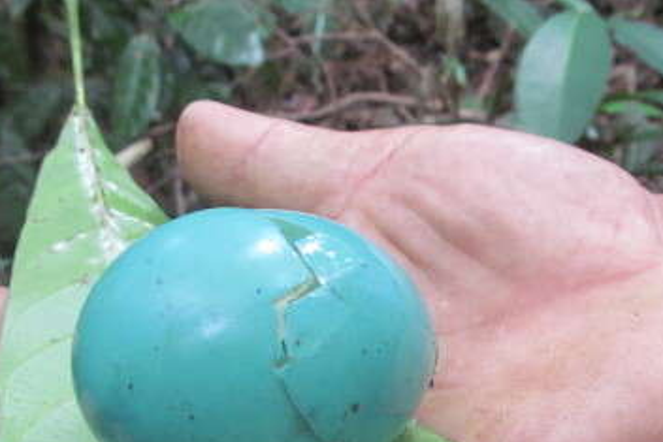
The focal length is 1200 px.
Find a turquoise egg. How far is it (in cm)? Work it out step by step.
Pixel: (251, 354)
Edges: (74, 369), (432, 343)
Apparent size = sqrt((432 - 74)^2 + (369 - 343)^2) = 359 px
Actual size: about 6.4 cm
Depth = focal length * actual size / apparent size = 1200 * 6.4 / 359 = 21.4 cm
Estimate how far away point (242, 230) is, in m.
0.22
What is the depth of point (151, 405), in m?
0.21
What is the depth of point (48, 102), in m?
0.45
